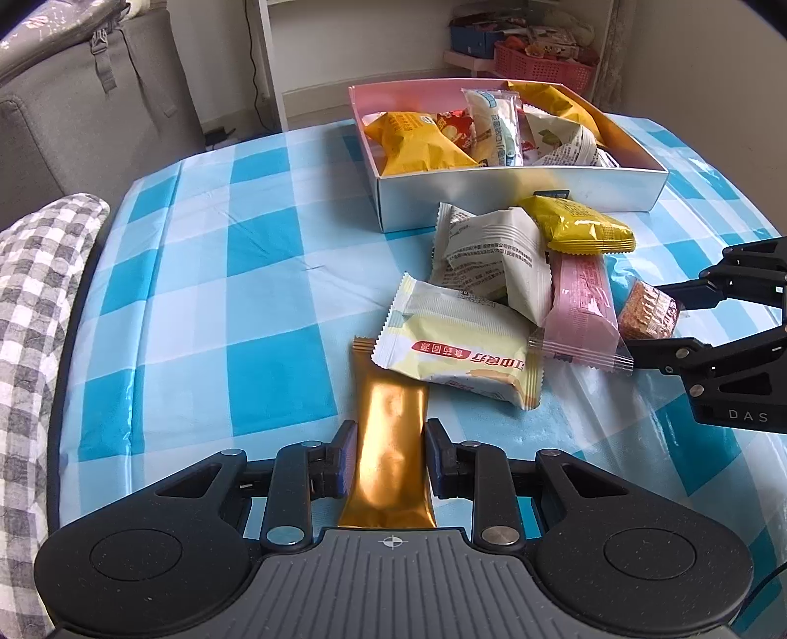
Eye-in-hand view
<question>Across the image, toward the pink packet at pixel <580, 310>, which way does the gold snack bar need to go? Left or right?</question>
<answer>right</answer>
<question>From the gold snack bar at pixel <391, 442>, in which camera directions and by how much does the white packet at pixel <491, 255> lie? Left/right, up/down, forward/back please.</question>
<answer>right 52 millimetres, up 85 millimetres and forward 38 millimetres</answer>
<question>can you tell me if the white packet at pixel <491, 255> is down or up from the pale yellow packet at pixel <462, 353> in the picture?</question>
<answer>up</answer>
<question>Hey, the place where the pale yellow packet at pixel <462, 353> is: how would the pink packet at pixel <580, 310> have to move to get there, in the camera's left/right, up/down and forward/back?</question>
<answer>left 61 millimetres, down 22 millimetres and forward 10 millimetres</answer>
